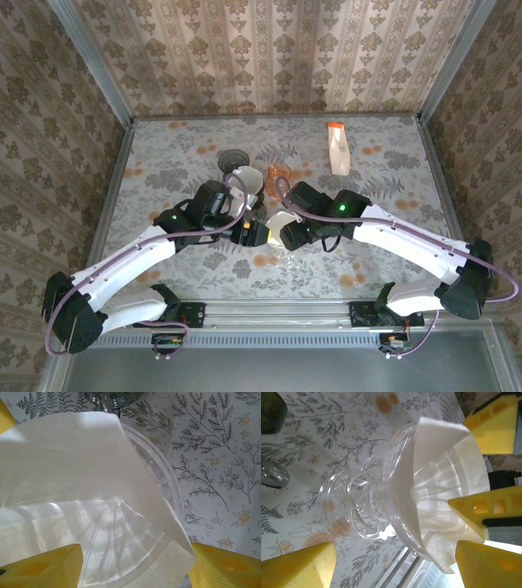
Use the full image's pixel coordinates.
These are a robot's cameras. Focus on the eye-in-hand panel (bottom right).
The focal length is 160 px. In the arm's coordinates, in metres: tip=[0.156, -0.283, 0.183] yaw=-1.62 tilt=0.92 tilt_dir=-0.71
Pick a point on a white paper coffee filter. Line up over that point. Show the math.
White paper coffee filter: pixel (440, 453)
Going straight down, the gripper lands at: (320, 536)
Error right in the image ~ 0.055 m
Error up in the image ~ 0.077 m
Image right, in the arm's axes = (cos(yaw), sin(yaw)) = (cos(-1.62), sin(-1.62)) = (-0.049, -0.999)
Image up, in the arm's axes = (-sin(yaw), cos(yaw)) = (0.999, -0.049)
Move = error right * image right + error up * image up = 0.055 * (-0.049, -0.999) + 0.077 * (0.999, -0.049) = (0.074, -0.059) m
Goal = tip + move = (0.156, -0.283) + (0.074, -0.059) = (0.230, -0.342) m
Distance to move = sqrt(0.074**2 + (-0.059)**2) = 0.095 m
Lined up before the move (within 0.02 m)? 0.095 >= 0.02, so no
